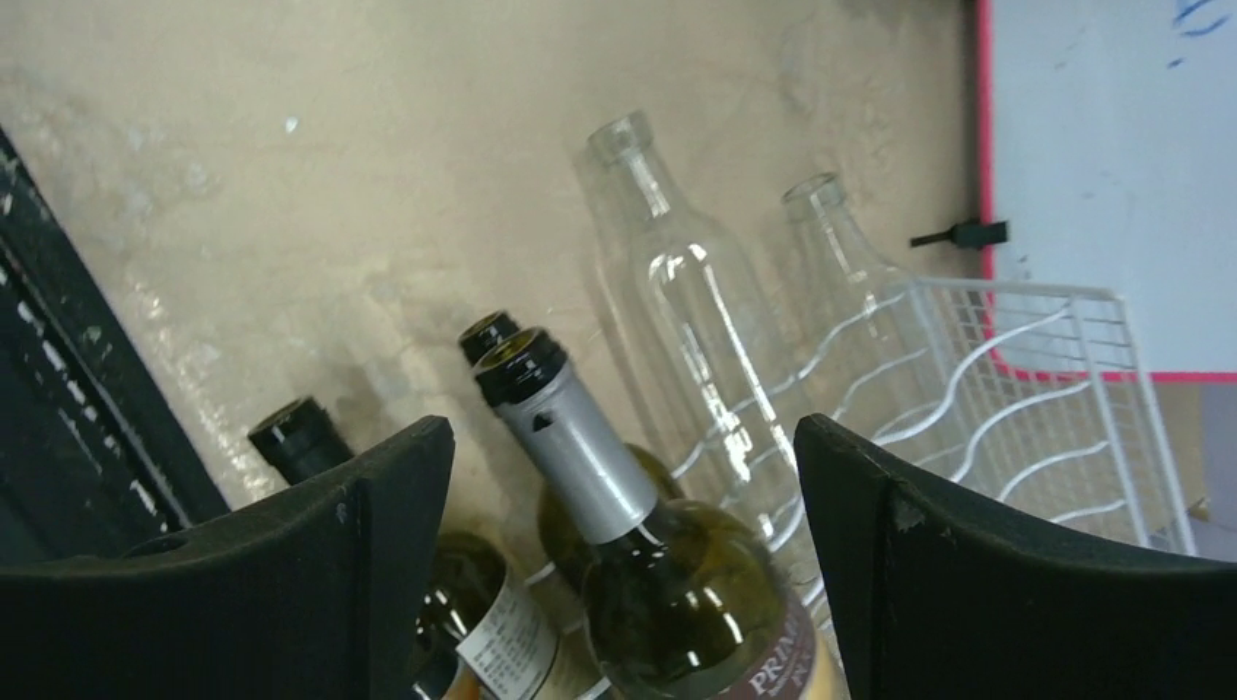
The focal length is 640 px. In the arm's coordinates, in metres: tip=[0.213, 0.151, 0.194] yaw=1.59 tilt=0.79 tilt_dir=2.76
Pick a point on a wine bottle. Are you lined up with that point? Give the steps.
Wine bottle: pixel (702, 633)
Where the gripper would land if lowered vertically: (571, 386)
Offset right in the picture ≈ 0.036 m
Offset up in the picture ≈ -0.081 m
Picture right, in the arm's axes = (cos(yaw), sin(yaw)) = (cos(1.59), sin(1.59)) = (-0.019, 1.000)
Picture up, in the arm's axes = (-sin(yaw), cos(yaw)) = (-1.000, -0.019)
Move = offset right * picture right + offset up * picture up = 0.036 * (-0.019, 1.000) + (-0.081) * (-1.000, -0.019) = (0.080, 0.038) m
Goal = tip + move = (0.213, 0.151) + (0.080, 0.038) = (0.293, 0.189) m
Distance to move = sqrt(0.080^2 + 0.038^2) = 0.089 m
Lined up (within 0.02 m)? 0.089 >= 0.02, so no
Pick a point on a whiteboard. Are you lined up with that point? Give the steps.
Whiteboard: pixel (1106, 72)
Where the gripper would land if lowered vertically: (571, 386)
Offset right in the picture ≈ 0.329 m
Offset up in the picture ≈ 0.136 m
Picture right, in the arm's axes = (cos(yaw), sin(yaw)) = (cos(1.59), sin(1.59)) = (-0.019, 1.000)
Picture up, in the arm's axes = (-sin(yaw), cos(yaw)) = (-1.000, -0.019)
Move = offset right * picture right + offset up * picture up = 0.329 * (-0.019, 1.000) + 0.136 * (-1.000, -0.019) = (-0.142, 0.326) m
Goal = tip + move = (0.213, 0.151) + (-0.142, 0.326) = (0.071, 0.477) m
Distance to move = sqrt((-0.142)^2 + 0.326^2) = 0.356 m
Lined up (within 0.02 m)? 0.356 >= 0.02, so no
